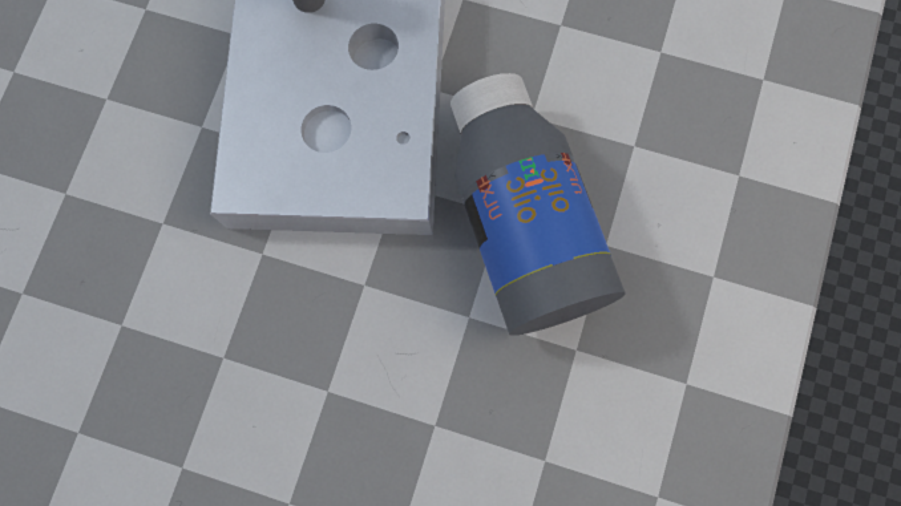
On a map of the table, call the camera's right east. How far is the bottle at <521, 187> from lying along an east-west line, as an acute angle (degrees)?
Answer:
72
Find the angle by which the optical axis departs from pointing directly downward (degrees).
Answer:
13
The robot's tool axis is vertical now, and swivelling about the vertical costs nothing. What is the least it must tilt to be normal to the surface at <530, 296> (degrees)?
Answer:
33
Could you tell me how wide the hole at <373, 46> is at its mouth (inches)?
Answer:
0.8
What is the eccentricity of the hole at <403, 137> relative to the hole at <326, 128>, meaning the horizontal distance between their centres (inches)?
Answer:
1.2
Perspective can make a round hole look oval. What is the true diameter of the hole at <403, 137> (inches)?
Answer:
0.2
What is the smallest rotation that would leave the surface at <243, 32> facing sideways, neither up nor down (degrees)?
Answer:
90
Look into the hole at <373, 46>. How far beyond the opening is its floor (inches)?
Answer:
0.5
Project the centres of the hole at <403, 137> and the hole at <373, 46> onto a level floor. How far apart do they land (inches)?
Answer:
1.6
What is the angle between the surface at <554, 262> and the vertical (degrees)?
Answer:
88
